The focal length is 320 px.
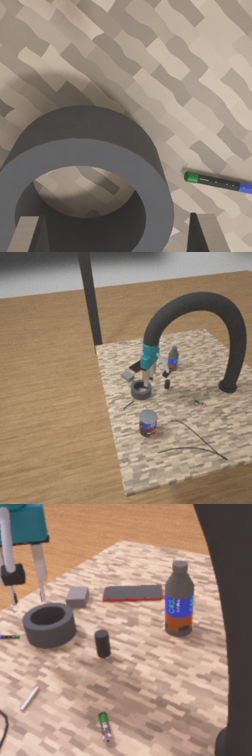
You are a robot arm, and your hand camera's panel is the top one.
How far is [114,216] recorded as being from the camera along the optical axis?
23.8 cm

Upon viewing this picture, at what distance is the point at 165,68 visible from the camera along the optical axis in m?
0.200

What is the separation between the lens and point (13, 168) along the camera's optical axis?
0.168m

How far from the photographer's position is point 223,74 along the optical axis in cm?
20.4

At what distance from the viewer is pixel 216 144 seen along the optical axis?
0.225 m

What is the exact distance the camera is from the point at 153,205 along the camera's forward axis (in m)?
0.184

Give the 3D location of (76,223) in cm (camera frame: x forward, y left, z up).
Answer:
(23.8, 3.7, -7.2)

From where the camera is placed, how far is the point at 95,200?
0.239 metres

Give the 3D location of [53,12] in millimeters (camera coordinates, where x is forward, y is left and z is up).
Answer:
(182, 42, 66)

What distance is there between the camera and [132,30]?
0.620 ft

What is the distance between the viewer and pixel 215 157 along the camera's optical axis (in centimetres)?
22.9

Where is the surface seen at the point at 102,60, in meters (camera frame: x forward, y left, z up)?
(0.195, 0.015, 0.040)
